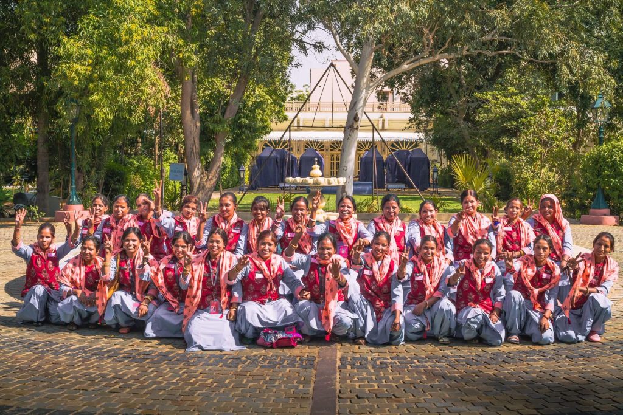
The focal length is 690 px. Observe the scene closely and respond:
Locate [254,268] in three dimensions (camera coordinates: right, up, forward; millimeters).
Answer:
(-584, -625, 7086)

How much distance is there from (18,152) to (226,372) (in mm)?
15734

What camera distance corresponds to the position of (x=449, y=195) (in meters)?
31.1

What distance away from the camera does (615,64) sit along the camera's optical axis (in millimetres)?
20344

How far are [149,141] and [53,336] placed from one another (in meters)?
17.3

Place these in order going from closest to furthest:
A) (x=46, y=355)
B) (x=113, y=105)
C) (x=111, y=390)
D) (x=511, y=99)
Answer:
(x=111, y=390) < (x=46, y=355) < (x=113, y=105) < (x=511, y=99)

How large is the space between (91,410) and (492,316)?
12.8 feet

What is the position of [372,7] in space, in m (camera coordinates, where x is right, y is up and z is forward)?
(1.42, 4.70, 16.19)

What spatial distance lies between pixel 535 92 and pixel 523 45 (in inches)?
196

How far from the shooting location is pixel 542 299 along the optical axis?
721 centimetres

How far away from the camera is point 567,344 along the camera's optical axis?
6957 mm

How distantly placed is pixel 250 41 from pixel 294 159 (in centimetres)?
1352

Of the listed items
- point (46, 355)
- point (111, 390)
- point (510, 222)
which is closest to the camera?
point (111, 390)

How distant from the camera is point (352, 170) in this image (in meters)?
19.5

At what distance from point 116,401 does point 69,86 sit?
12.4 m

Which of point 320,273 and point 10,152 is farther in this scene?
point 10,152

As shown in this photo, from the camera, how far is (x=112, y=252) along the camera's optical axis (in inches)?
301

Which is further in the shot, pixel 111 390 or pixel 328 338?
pixel 328 338

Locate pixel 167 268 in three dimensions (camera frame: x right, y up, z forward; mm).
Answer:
(-1522, -647, 7266)

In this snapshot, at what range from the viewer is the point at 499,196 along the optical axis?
23.6 metres

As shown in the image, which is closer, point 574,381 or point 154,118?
point 574,381

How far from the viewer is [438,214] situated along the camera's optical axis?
18891 millimetres

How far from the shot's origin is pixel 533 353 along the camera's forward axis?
6.62 metres
